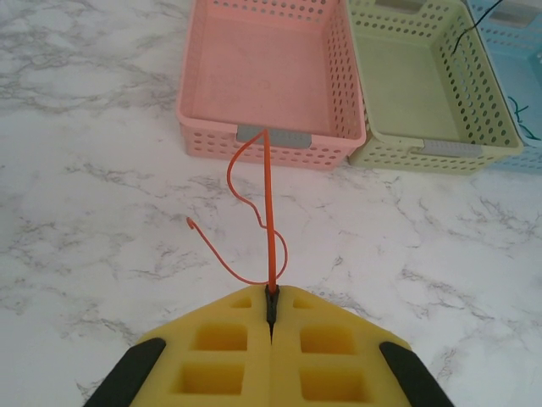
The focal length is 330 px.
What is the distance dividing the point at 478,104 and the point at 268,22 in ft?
1.129

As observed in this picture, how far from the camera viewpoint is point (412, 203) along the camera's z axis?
1.460ft

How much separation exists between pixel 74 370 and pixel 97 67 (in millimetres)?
371

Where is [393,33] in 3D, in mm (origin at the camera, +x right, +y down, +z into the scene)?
(213, -290, 563)

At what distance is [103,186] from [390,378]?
389 millimetres

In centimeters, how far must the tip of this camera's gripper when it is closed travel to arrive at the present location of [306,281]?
28.9

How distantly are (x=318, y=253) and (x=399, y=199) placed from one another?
0.470 feet

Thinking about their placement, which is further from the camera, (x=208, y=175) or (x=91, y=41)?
(x=91, y=41)

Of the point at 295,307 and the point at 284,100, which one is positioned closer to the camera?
the point at 295,307

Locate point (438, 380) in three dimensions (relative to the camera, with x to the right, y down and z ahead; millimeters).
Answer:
(183, 192, 355)

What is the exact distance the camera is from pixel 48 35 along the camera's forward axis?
1.483 feet

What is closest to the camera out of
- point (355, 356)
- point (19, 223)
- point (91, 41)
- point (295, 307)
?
point (355, 356)

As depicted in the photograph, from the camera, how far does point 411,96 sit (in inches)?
20.62

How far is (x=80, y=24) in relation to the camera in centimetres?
47.0

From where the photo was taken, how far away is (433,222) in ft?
1.437

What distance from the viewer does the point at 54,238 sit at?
1.131ft

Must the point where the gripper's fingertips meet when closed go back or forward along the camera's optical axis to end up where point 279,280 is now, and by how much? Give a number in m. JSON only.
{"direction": "forward", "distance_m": 0.275}

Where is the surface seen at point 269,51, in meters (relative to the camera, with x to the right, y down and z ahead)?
(0.000, -0.234, 0.509)

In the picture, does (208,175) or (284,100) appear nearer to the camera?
(208,175)

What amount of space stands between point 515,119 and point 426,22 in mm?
238

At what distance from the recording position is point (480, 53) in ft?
1.576

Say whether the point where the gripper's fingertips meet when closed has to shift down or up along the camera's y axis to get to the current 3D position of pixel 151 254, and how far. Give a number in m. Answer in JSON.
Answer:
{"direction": "down", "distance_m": 0.026}

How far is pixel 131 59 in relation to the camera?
46.0cm

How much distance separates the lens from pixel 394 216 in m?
0.431

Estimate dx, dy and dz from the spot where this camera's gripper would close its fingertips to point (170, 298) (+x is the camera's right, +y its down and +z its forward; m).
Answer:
(-0.103, 0.070, 0.246)

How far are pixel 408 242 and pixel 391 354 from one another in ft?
1.283

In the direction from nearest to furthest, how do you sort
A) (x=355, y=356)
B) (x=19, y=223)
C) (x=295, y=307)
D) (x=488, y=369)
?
(x=355, y=356)
(x=295, y=307)
(x=19, y=223)
(x=488, y=369)
